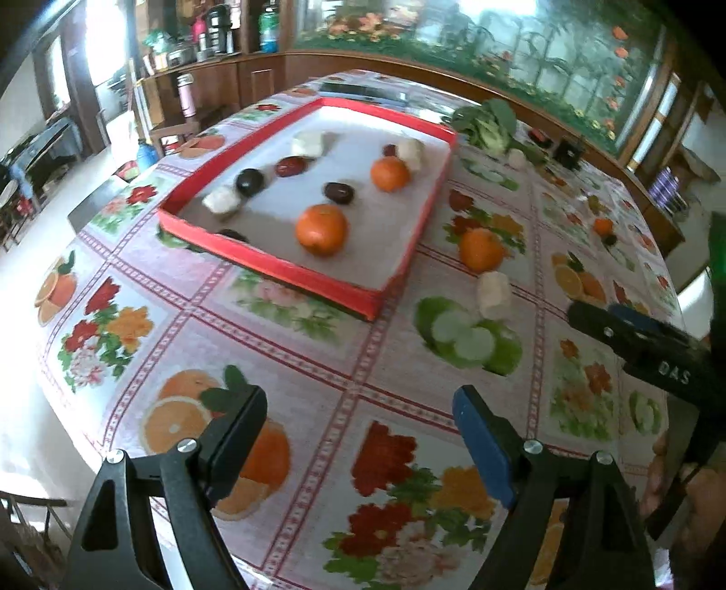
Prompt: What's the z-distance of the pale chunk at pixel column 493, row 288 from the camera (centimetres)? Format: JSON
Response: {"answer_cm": 17.5}

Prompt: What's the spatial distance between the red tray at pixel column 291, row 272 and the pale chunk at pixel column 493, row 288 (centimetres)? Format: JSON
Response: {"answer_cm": 13.3}

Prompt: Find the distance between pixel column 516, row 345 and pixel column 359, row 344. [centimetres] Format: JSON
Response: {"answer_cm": 11.5}

